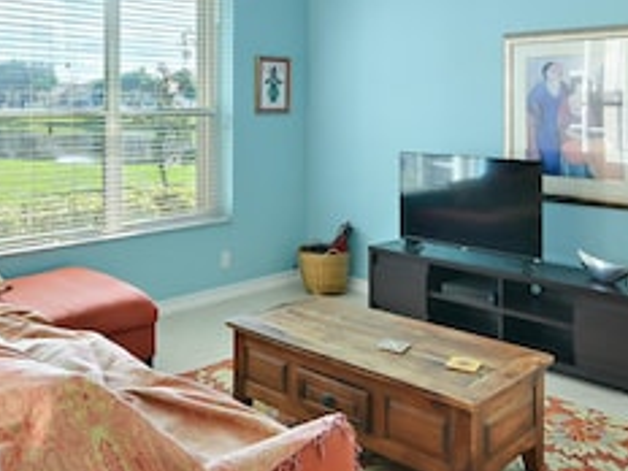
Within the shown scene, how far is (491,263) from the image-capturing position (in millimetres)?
4109

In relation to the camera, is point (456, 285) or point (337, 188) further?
point (337, 188)

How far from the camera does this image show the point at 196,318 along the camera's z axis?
470cm

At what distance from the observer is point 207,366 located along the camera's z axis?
3.85m

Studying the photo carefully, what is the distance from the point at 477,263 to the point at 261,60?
83.8 inches

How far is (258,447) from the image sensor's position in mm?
1662

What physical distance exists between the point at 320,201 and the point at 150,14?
1.94m

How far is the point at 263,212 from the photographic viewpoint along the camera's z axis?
5295 mm

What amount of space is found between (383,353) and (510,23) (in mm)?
2468

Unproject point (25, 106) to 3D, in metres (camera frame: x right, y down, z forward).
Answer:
(-1.65, -0.74, 3.90)

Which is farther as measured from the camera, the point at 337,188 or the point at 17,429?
the point at 337,188

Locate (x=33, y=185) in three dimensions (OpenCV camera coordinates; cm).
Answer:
(-162, -30, 400)

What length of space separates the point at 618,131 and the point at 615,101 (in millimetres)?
162

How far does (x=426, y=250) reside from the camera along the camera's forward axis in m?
4.45

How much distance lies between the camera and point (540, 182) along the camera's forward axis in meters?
3.91

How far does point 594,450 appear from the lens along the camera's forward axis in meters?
3.13

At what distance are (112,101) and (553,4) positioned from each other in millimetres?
2707

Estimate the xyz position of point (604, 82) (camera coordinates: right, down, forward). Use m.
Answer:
(1.58, -0.86, 3.98)

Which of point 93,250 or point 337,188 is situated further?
point 337,188

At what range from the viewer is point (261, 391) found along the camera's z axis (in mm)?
3104

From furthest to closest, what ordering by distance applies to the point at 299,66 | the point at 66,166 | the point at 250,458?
1. the point at 299,66
2. the point at 66,166
3. the point at 250,458

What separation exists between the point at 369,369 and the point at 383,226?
2.57m

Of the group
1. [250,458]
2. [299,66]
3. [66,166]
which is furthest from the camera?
[299,66]
